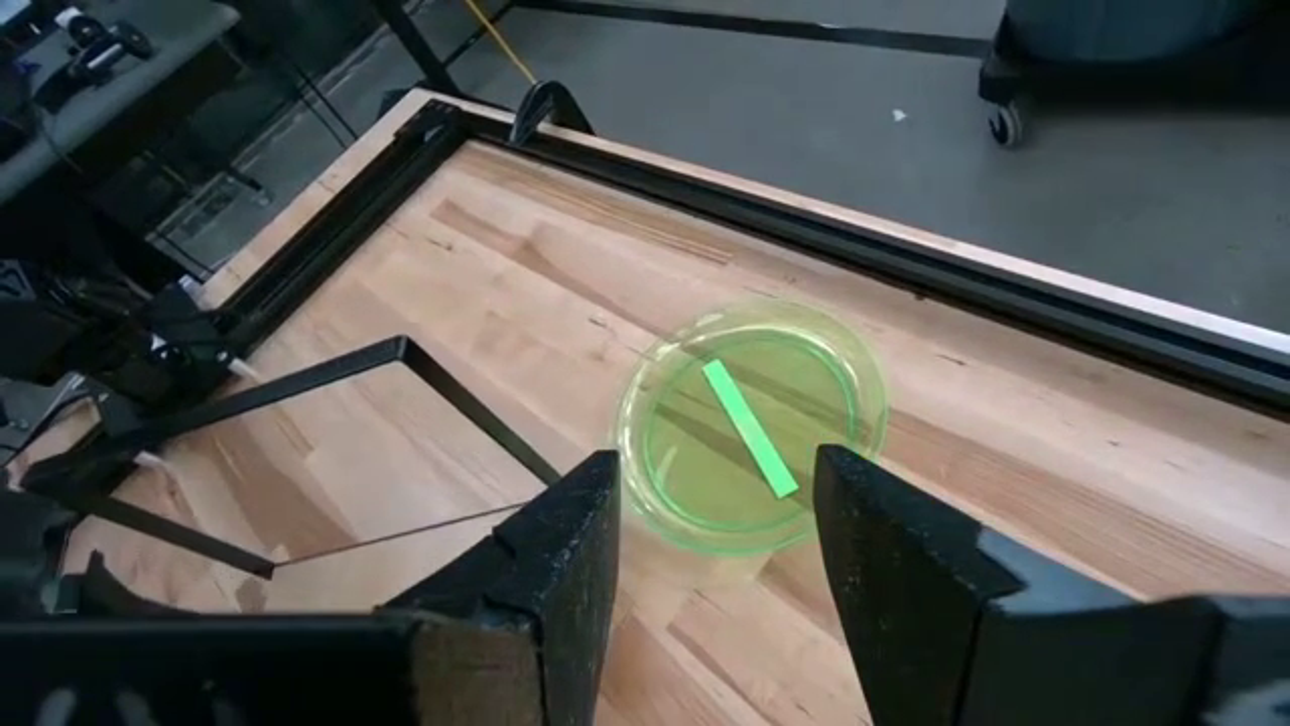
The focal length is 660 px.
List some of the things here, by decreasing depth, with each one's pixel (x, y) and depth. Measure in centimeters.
green rectangular block: [722, 384]; 39.4 cm
clear green plate: [809, 380]; 37.3 cm

